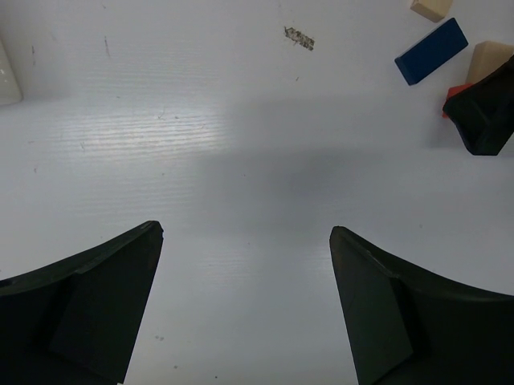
1. Estimate how far the blue block at (446, 40) sits to the left or right of the gripper tips.
a) 18.0 cm left
b) 18.0 cm right
b
2. Is the brown block at (491, 55) left or right of the gripper, and by how much?
a) 22.7 cm right
b) 22.7 cm left
a
3. What advance is still needed to bring the fingertips level with the brown block at (491, 55)?
a) 36.1 cm
b) 21.0 cm
c) 7.1 cm
d) 12.2 cm
b
4. How far forward until the jaws are level with the blue block at (446, 40)?
a) 10.0 cm
b) 45.8 cm
c) 98.1 cm
d) 21.4 cm
d
